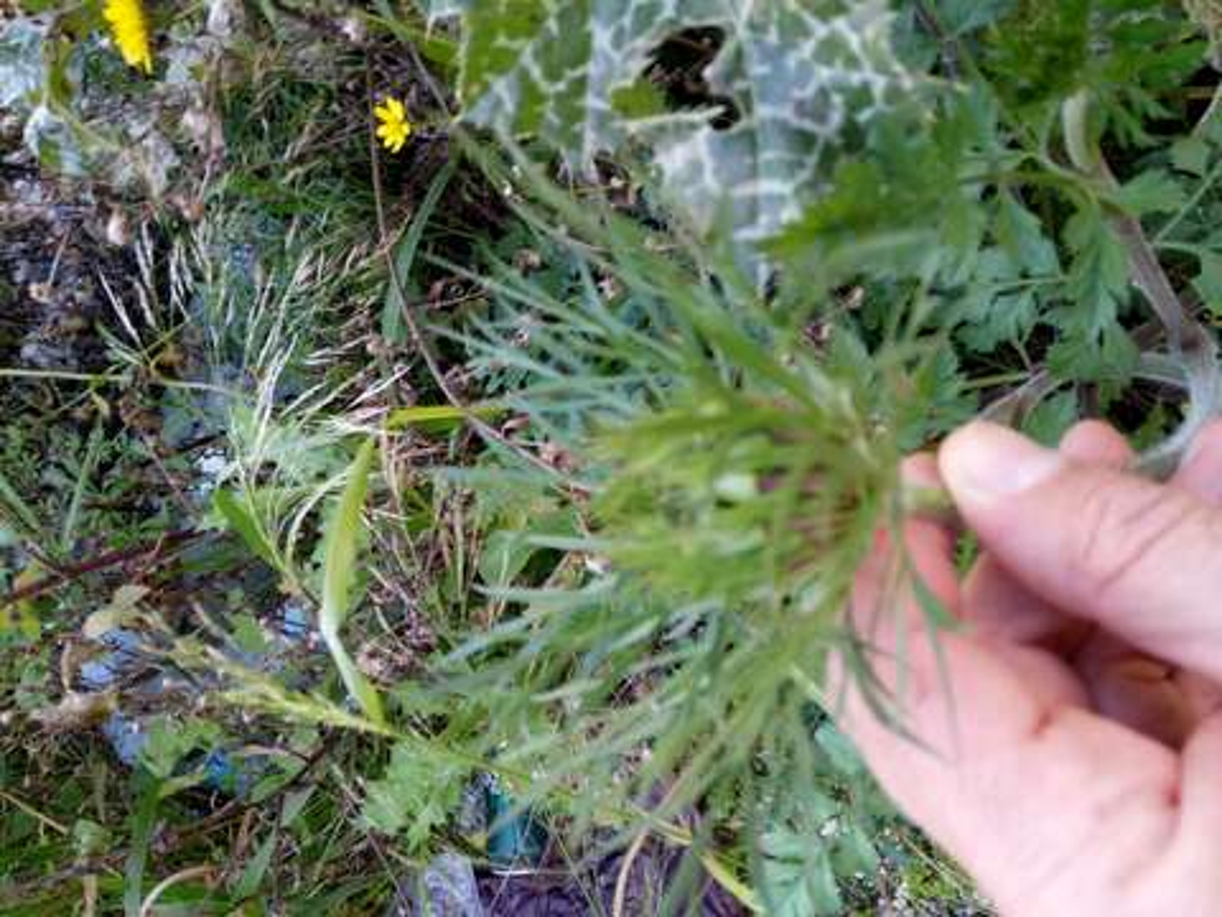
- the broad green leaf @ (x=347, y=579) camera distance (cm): 71.3
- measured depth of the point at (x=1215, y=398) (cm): 59.8
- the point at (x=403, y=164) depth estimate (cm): 84.1
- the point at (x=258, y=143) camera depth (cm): 83.6
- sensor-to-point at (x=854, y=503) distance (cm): 49.5
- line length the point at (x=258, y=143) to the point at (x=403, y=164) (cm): 6.1
